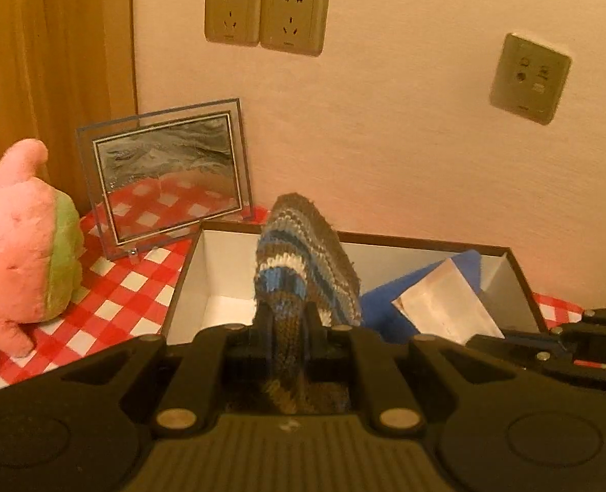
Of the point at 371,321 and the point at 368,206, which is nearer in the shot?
the point at 371,321

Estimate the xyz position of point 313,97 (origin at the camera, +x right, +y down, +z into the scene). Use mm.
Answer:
(14, -189, 462)

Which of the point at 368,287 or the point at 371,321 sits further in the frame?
the point at 368,287

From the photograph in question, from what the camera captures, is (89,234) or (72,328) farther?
(89,234)

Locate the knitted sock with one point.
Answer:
(302, 272)

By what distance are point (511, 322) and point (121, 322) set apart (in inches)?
16.84

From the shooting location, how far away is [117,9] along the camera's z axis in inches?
16.72

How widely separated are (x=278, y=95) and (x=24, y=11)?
35.2 centimetres

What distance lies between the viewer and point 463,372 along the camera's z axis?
0.271ft

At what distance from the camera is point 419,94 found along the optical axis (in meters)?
0.41

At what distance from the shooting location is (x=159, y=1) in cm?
43.7

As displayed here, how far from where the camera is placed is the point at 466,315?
0.18 meters

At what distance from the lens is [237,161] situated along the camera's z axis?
0.50 metres

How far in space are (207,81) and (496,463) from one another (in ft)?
1.81

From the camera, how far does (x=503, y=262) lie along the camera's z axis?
15.27 inches

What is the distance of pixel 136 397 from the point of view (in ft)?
0.23

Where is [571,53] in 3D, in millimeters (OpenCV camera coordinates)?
(305, -207, 305)

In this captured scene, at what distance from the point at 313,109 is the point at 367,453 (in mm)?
467

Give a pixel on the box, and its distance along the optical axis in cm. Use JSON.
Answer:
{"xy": [512, 275], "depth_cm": 37.0}
